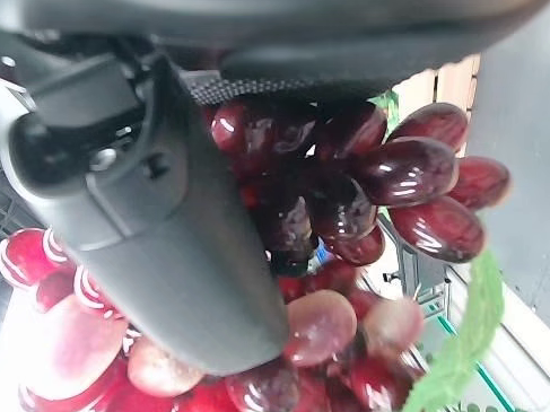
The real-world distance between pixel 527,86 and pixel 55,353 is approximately 66 cm.
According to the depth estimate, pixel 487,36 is 6 cm from the camera.
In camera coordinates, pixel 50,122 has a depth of 5 cm.
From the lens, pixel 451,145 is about 12 cm away.
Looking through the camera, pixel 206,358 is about 8 cm away.
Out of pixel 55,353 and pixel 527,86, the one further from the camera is pixel 527,86.
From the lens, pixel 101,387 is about 9 cm away.
